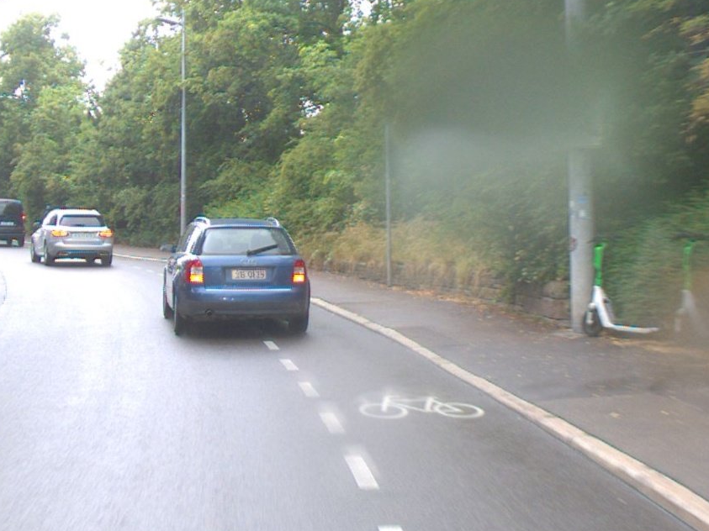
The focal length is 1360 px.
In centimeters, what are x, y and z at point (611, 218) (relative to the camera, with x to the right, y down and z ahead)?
(321, -56, 1691)

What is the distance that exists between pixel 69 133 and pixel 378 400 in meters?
55.0

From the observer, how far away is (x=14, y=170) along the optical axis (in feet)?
250

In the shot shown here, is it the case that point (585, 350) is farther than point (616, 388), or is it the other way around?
point (585, 350)

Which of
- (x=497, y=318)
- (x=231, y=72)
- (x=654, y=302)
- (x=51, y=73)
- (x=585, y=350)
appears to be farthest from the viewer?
(x=51, y=73)

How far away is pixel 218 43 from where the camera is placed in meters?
43.8

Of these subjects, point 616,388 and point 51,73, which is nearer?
point 616,388

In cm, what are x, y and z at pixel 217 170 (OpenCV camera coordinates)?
(-478, -318, 4729)

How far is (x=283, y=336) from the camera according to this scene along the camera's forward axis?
17.0 m

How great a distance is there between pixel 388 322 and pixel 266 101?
28.6 metres

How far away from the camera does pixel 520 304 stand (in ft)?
63.0

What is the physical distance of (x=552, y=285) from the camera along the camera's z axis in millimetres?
17746

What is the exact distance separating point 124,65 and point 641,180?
43.6m

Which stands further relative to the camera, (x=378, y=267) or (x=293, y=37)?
(x=293, y=37)

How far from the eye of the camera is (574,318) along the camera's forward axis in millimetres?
17086

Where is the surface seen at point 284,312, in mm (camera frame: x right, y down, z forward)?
(-835, 536, 16387)

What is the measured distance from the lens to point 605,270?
16042mm

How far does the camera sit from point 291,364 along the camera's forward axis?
14.1 m

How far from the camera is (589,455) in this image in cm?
885

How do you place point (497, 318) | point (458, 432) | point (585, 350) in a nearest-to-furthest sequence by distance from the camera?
point (458, 432), point (585, 350), point (497, 318)

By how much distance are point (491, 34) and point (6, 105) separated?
56.1 m

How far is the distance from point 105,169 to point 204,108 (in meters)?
13.1

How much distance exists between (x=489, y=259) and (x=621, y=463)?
1278 centimetres
